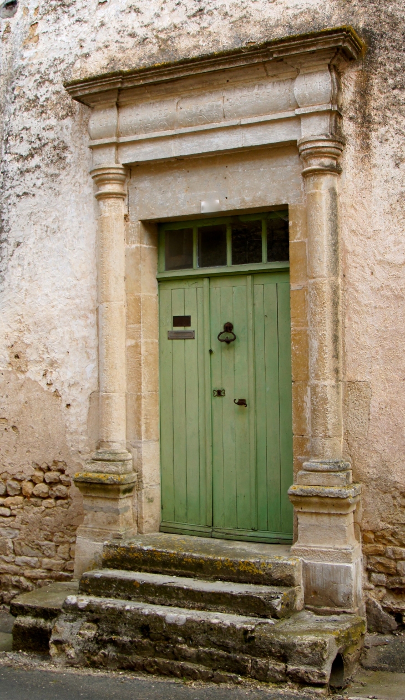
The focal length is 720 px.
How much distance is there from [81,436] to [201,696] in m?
2.26

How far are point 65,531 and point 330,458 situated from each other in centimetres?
226

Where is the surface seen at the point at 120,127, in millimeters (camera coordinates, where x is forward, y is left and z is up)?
(5215, 596, 1621)

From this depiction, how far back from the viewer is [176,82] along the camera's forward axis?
4969 millimetres

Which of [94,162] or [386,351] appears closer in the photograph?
[386,351]

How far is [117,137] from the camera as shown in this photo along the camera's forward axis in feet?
17.1

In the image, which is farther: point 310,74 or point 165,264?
point 165,264

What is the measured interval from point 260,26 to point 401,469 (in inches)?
121

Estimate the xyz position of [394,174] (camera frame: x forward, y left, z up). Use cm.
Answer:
(443, -119, 109)

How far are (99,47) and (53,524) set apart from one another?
3693 millimetres

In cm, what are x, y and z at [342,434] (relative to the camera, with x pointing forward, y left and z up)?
(456, -89, -54)

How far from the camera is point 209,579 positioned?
4.50m

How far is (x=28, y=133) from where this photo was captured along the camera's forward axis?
576cm

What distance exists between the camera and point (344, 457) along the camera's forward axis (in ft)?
14.9

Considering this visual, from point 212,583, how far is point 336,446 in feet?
3.76

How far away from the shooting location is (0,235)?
5832mm

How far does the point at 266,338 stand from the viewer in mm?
4996

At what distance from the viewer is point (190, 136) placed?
16.4 feet

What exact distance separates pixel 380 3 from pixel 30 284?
10.6 feet

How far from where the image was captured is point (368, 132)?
451cm

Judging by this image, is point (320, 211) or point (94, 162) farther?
point (94, 162)
